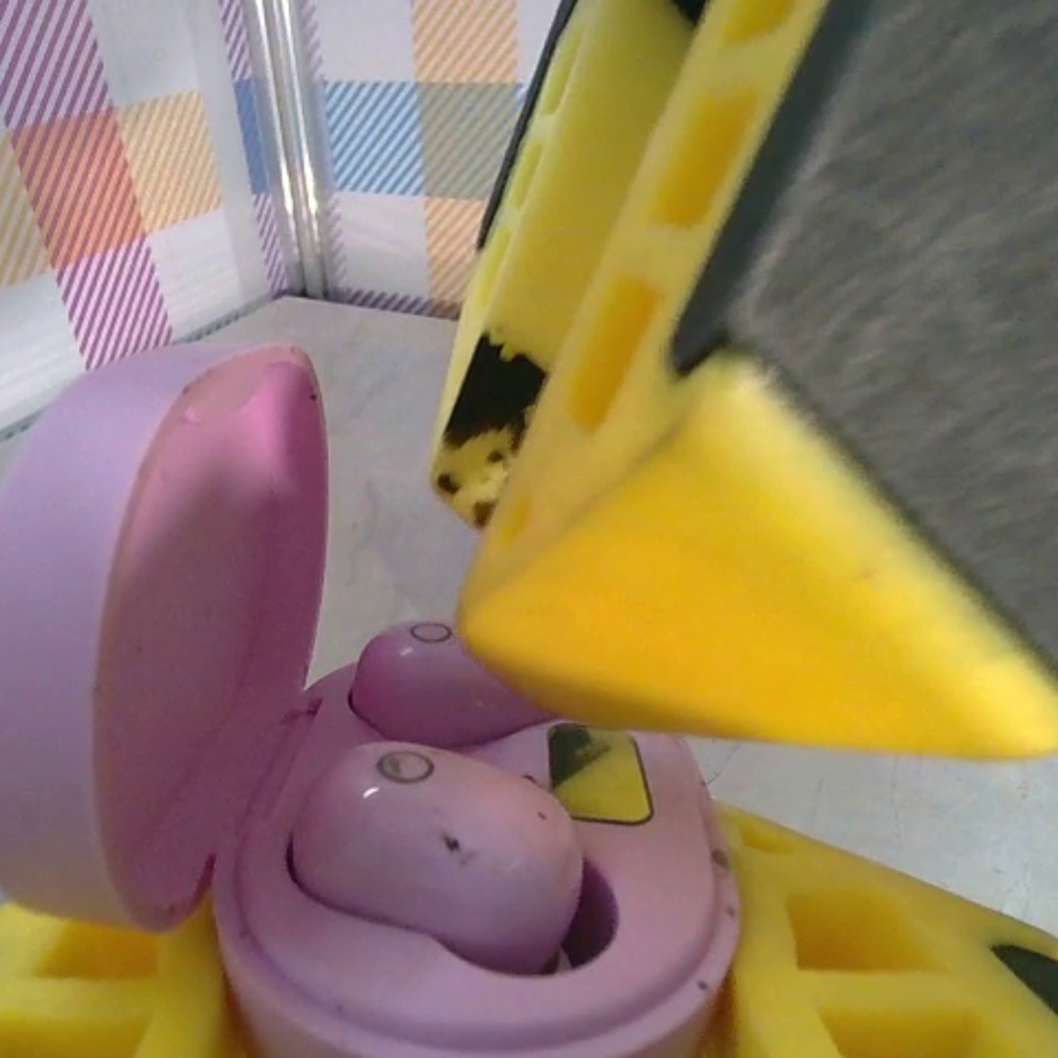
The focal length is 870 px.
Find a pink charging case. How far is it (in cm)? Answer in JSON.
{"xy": [144, 461], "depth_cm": 4.8}
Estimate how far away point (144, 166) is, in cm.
63.4
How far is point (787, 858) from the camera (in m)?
0.072
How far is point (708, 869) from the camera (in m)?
0.064
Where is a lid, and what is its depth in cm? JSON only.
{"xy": [212, 618], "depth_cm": 7.9}
